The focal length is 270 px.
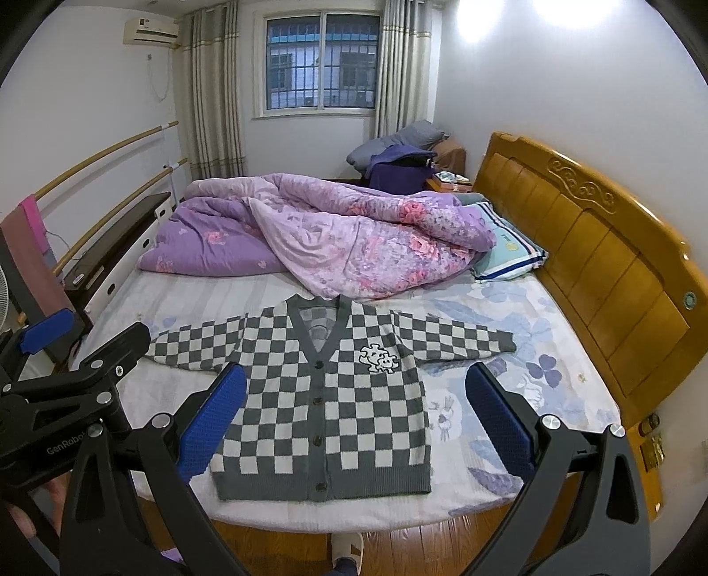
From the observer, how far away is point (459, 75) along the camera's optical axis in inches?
74.05

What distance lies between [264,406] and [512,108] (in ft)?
6.936

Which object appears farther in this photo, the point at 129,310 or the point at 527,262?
the point at 527,262

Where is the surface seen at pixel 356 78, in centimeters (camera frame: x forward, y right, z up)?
(246.3, 3.2, 244.1)

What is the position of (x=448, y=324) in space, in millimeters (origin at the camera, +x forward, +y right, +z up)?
(907, 329, -122)

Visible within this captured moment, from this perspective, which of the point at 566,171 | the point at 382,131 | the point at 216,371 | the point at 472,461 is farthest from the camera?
the point at 382,131

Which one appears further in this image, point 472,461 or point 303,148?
point 303,148

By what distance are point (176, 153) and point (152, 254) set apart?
7.543 ft

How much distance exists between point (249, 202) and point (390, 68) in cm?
239.7

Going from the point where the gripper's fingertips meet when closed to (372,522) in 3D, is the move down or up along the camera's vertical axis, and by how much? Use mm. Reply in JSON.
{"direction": "down", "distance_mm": 485}

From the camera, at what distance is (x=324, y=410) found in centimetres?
64.3

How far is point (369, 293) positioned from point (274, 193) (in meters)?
0.901

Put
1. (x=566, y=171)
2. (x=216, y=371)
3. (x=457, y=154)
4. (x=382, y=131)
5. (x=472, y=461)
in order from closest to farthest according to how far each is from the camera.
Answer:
(x=472, y=461) → (x=216, y=371) → (x=566, y=171) → (x=457, y=154) → (x=382, y=131)

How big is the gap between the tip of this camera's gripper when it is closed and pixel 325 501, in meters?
0.560

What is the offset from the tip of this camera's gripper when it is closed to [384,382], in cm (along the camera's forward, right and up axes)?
(59.6, 8.5, -21.9)

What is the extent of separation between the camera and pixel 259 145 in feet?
9.105

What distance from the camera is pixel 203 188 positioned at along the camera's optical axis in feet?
4.538

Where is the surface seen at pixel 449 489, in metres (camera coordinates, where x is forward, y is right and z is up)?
(0.498, 0.230, -0.479)

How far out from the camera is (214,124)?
97.21 inches

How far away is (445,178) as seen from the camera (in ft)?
6.749

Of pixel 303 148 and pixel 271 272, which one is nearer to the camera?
pixel 271 272

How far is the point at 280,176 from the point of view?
150.5 cm

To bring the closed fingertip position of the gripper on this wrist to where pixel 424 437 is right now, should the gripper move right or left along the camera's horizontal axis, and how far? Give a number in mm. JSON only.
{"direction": "right", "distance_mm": 174}

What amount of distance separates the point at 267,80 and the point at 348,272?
291.9cm

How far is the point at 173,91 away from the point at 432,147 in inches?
119.87

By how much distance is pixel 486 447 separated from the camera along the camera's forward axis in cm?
57.3

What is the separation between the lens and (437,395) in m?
0.704
